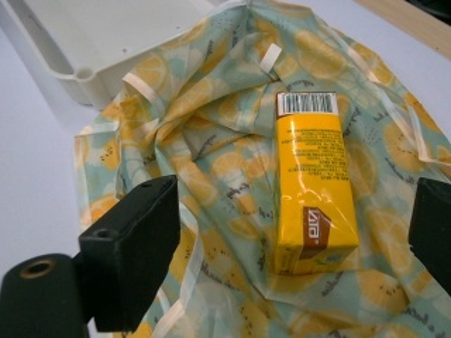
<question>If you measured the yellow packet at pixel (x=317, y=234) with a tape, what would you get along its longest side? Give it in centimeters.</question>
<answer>11.2 cm.</answer>
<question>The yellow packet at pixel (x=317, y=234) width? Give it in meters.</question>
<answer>0.038 m.</answer>
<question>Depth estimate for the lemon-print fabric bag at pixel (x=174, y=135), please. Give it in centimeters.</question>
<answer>23.0 cm.</answer>
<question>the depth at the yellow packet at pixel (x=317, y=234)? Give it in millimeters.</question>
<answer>154 mm.</answer>
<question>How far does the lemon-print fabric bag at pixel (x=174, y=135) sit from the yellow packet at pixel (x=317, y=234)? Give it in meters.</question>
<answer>0.134 m.</answer>
